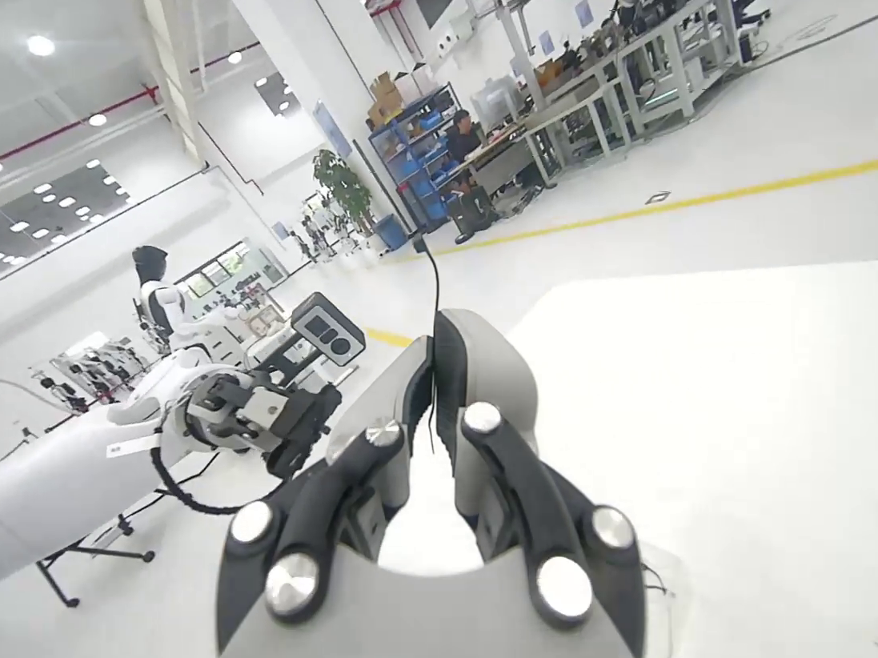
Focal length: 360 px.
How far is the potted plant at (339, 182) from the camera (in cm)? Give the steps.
Real span ≈ 134.7 cm
Endpoints: (316, 154), (372, 221)
Apparent span = sqrt((372 - 316)^2 + (221 - 154)^2) = 87 px
Depth = focal length * real span / apparent span = 360 * 134.7 / 87 = 557.4 cm
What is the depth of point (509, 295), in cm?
244.4
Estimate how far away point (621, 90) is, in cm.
338.0
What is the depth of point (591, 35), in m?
3.28
